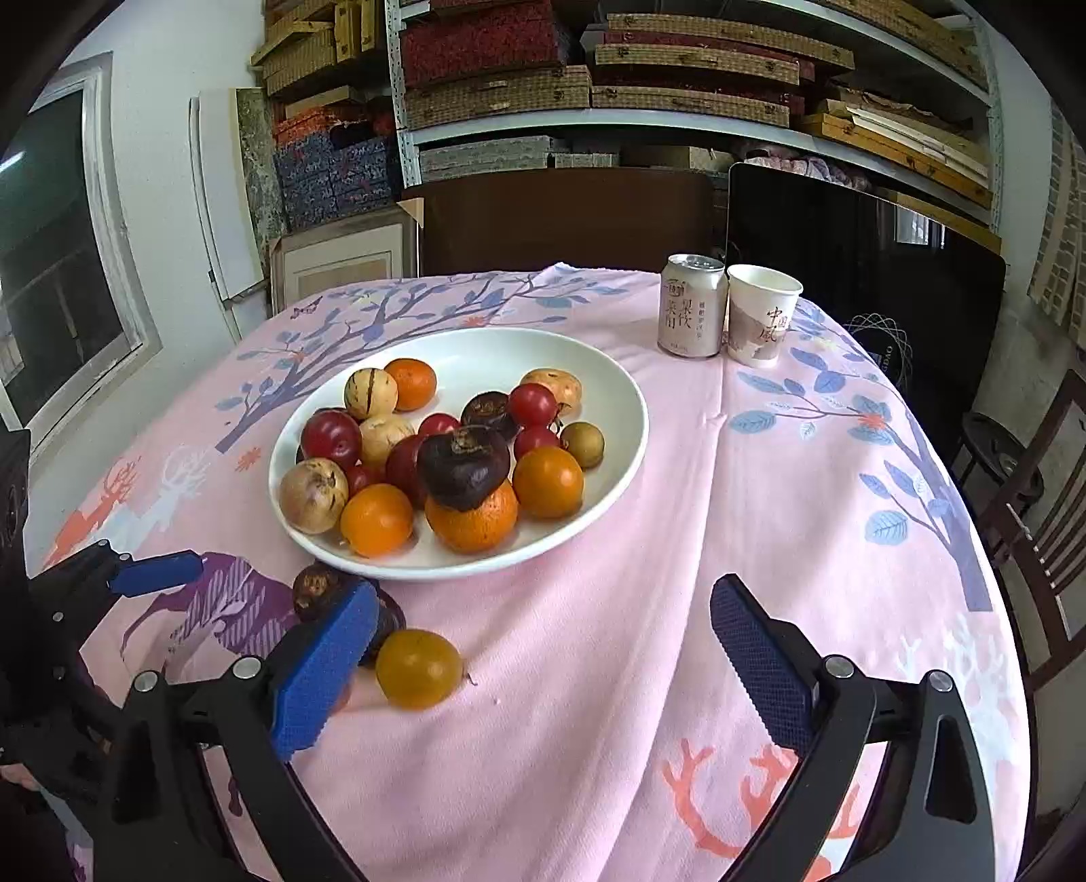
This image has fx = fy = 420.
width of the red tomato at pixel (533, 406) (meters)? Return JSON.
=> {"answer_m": 0.032}
